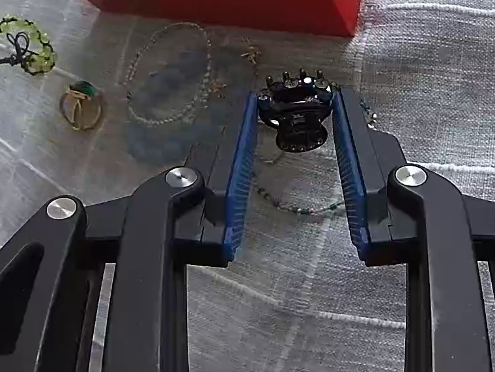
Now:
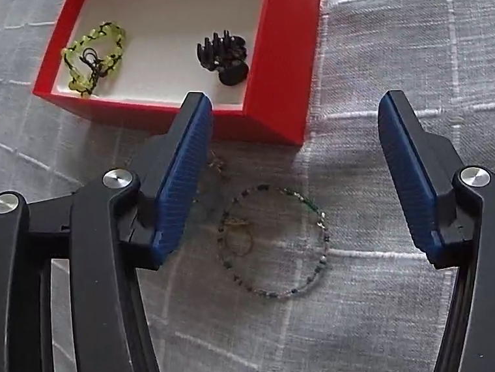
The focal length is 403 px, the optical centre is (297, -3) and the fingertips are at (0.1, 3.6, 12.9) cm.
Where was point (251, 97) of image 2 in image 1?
out of view
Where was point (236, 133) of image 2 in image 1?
[285, 11]
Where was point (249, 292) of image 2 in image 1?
[276, 208]
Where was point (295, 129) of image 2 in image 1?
[350, 15]
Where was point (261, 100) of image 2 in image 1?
out of view
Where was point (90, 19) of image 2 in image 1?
out of view
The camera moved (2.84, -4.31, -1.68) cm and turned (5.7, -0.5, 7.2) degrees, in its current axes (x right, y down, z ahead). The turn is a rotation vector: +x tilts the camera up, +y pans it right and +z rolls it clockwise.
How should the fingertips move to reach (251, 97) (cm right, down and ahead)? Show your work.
In image 1: out of view, so can't triangulate
Depth ≈ 15.9 cm
Right of the camera ≈ -1.9 cm
Down from the camera ≈ 4.1 cm
Offset = (right, down, depth) - fingertips = (-1.9, 4.1, 15.9) - (0.1, 3.6, 12.9) = (-2.0, 0.5, 3.0) cm
Between the fingers? no
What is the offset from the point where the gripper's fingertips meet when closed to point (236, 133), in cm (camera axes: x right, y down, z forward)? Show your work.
In image 1: (285, 11)
Lens distortion: too large to triangulate
Depth ≈ 19.0 cm
Right of the camera ≈ -3.0 cm
Down from the camera ≈ 6.7 cm
Offset = (right, down, depth) - fingertips = (-3.0, 6.7, 19.0) - (0.1, 3.6, 12.9) = (-3.1, 3.1, 6.1) cm
Between the fingers? no
